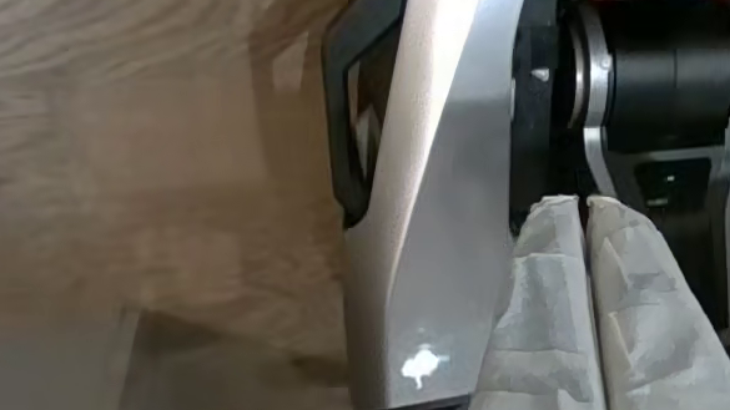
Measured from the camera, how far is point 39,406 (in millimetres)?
760

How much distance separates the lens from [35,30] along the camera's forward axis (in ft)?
2.625

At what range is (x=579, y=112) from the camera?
67.2 centimetres

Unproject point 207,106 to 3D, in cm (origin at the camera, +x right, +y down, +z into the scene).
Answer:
(-14.8, -9.4, 84.0)

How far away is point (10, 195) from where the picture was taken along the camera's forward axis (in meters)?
0.855

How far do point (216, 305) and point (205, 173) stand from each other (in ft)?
0.501

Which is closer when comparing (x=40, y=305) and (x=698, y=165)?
(x=698, y=165)

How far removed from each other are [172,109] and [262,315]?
0.247 metres

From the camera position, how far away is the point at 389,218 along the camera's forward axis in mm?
649

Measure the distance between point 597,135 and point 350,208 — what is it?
0.219 m

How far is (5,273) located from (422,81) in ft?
1.663

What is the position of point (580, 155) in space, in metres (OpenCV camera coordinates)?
(0.187, -0.043, 0.684)

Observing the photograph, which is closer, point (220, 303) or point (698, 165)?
point (698, 165)

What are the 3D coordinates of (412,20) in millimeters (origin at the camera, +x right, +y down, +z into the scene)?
(37, -133, 601)

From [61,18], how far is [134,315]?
0.300 m

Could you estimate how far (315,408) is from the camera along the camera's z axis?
0.987m

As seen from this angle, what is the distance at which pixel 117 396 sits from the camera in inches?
29.88

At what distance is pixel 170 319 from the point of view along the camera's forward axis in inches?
36.23

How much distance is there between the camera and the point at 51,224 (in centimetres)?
86.9

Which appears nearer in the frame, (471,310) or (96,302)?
(471,310)
